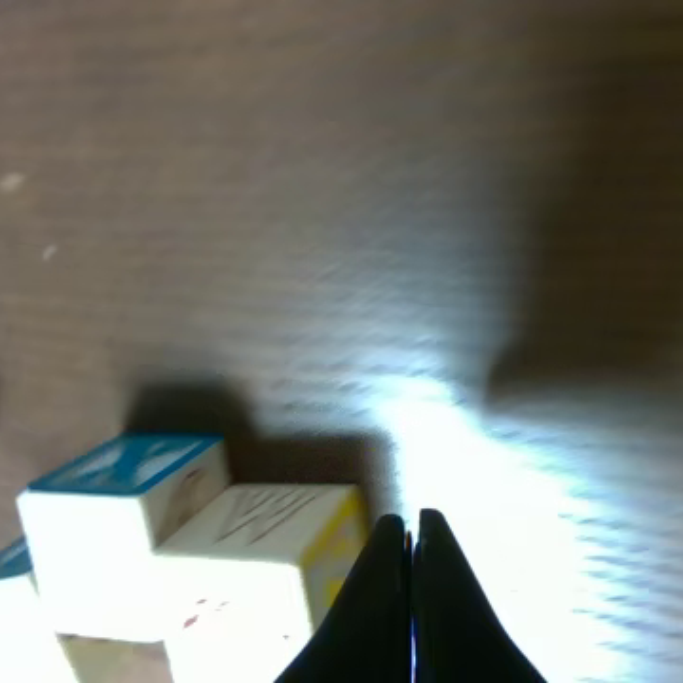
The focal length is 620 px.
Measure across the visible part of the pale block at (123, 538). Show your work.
Actual size: about 4.3 cm
Edges: (123, 437), (123, 640)
Size in the image = 640 - 437 = 203 px
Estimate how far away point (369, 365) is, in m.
0.124
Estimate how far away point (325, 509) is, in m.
0.123
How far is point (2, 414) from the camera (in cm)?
15.7
